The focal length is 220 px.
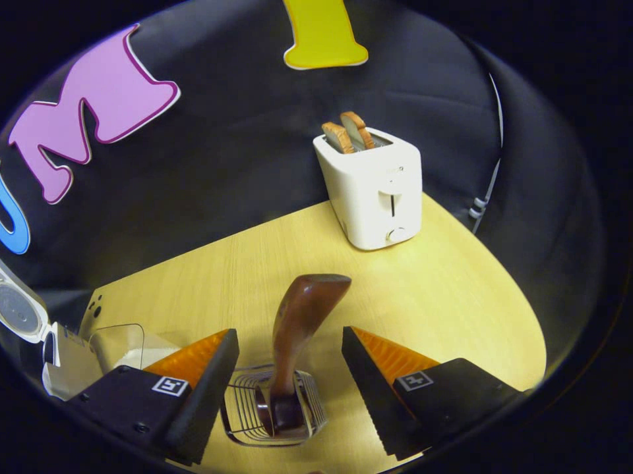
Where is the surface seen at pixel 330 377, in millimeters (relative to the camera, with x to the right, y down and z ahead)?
(25, 189, 202)

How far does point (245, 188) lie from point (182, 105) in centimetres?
22.0

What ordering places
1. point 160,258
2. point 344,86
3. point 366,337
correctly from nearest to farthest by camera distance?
point 366,337 → point 344,86 → point 160,258

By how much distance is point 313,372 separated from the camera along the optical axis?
0.211 m

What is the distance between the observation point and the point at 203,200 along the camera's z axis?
0.365 m

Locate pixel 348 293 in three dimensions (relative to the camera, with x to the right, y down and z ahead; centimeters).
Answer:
(4.8, 9.0, 29.2)

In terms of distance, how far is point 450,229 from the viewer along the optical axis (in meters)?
0.331

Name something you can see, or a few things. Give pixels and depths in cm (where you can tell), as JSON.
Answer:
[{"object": "brown wooden spoon", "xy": [297, 329], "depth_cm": 10.7}, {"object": "white toaster", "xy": [372, 191], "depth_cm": 24.9}, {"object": "tabletop", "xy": [438, 289], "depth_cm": 25.7}, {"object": "wire chopstick holder", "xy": [273, 408]}]

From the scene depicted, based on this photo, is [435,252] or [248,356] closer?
[248,356]

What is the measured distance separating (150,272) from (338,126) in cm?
58.1

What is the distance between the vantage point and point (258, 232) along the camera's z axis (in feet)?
1.480

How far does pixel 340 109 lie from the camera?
1.043 feet

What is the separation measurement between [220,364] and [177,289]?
0.370 m

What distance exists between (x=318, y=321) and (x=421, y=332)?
7.48 inches

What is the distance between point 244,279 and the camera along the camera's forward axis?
35.6 cm

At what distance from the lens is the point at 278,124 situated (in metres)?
0.306

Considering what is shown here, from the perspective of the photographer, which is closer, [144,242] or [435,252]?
[435,252]

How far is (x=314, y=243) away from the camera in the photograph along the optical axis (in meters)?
0.386
